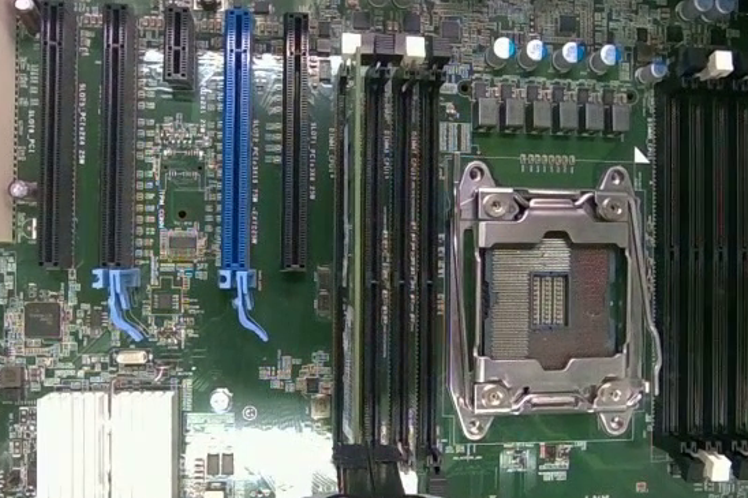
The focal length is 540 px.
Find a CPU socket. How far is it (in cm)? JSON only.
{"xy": [548, 289], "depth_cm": 20.2}
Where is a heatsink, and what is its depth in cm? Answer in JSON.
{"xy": [108, 453], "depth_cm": 18.2}
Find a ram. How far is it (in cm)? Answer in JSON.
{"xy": [355, 258], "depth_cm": 19.4}
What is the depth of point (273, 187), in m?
0.195
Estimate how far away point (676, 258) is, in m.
0.206
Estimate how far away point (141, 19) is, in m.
0.191
